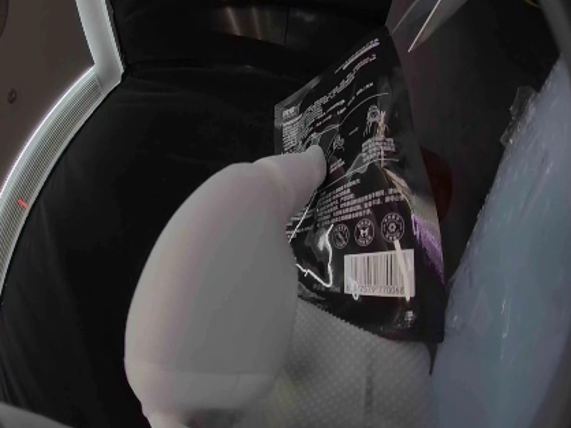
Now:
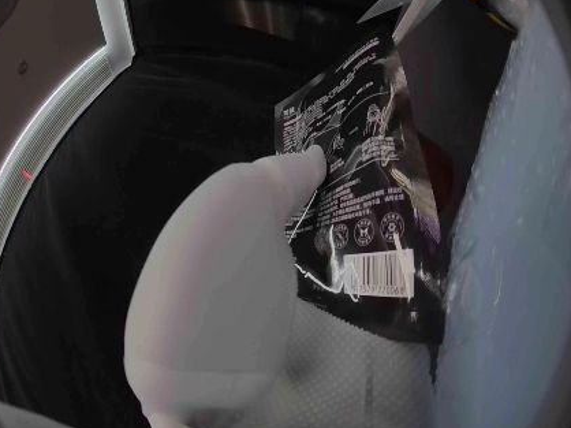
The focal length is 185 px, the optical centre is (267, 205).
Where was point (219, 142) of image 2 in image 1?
[213, 155]
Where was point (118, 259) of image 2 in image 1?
[119, 282]
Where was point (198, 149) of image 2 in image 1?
[193, 164]
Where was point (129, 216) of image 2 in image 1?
[127, 238]
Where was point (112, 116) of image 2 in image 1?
[105, 137]
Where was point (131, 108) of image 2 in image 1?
[123, 127]
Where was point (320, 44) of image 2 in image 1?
[309, 46]
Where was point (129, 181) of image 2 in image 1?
[125, 202]
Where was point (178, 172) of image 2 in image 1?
[174, 190]
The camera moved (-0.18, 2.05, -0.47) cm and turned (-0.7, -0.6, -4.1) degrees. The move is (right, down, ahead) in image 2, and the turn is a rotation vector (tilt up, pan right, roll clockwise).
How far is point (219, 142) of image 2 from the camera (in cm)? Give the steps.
Match in image 1: (213, 155)
Lens distortion: too large to triangulate
Estimated depth ≈ 76.3 cm
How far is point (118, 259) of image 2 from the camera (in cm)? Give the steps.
Match in image 1: (119, 282)
Lens distortion: too large to triangulate
Estimated depth ≈ 51.0 cm
